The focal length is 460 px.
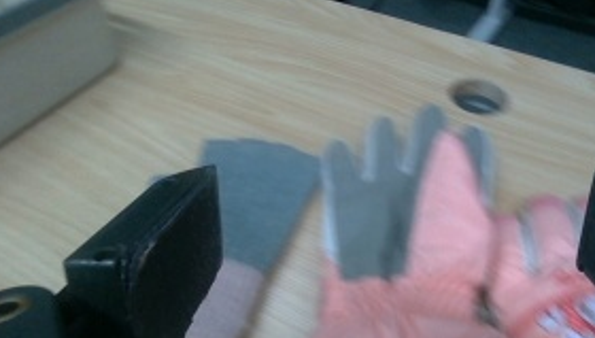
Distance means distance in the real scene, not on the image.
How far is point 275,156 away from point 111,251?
26.8 cm

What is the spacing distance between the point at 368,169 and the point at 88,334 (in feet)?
0.80

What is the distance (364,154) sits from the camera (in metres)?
0.31

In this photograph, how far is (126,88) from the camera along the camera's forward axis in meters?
0.42

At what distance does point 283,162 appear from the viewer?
0.33 meters

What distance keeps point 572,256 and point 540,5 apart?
5.908 ft

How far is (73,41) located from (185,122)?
10.9 cm

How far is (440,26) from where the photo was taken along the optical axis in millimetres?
1575

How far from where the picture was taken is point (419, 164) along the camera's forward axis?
0.953 ft

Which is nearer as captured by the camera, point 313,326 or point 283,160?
point 313,326

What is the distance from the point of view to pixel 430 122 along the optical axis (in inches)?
12.47

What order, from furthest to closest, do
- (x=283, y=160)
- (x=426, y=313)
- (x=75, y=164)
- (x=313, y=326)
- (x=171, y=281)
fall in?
1. (x=75, y=164)
2. (x=283, y=160)
3. (x=313, y=326)
4. (x=426, y=313)
5. (x=171, y=281)

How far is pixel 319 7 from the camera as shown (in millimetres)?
498

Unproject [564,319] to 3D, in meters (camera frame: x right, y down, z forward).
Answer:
(0.125, 0.071, 0.202)

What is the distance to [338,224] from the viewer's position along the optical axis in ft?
0.86

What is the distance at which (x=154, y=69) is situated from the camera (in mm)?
434

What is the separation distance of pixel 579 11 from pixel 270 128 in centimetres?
177.3

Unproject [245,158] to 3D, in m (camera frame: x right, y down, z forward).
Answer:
(-0.035, -0.007, 0.334)

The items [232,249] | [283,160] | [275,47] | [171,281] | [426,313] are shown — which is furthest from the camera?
[275,47]

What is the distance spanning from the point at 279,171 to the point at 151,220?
248 mm

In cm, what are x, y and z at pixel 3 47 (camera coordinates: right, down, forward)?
(-20.0, -8.3, 34.3)

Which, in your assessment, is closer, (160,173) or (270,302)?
(270,302)

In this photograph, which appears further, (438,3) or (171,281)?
(438,3)
